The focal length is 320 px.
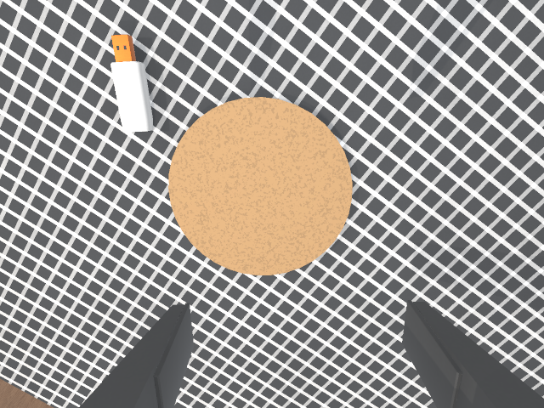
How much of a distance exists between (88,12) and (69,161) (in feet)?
0.26

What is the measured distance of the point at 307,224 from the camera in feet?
0.59

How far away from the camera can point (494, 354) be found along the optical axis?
0.20 m

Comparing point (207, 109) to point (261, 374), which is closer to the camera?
point (207, 109)

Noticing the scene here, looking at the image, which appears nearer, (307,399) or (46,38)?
(46,38)

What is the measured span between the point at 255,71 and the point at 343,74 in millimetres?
44

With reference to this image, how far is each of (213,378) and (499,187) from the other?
21.5cm

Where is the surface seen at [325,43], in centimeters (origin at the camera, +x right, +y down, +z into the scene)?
(2.6, -7.8, 15.6)

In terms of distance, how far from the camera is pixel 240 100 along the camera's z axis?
0.533 ft

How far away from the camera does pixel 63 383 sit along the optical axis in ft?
0.77

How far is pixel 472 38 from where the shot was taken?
0.497 ft

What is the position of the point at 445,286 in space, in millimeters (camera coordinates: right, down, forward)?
(104, 49, 192)

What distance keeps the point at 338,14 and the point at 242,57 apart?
5.0cm

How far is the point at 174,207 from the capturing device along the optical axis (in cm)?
18.2

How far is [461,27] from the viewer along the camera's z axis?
150 mm

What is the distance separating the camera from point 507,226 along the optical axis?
17.8cm

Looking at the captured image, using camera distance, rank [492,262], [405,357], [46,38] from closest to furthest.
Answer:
[46,38], [492,262], [405,357]
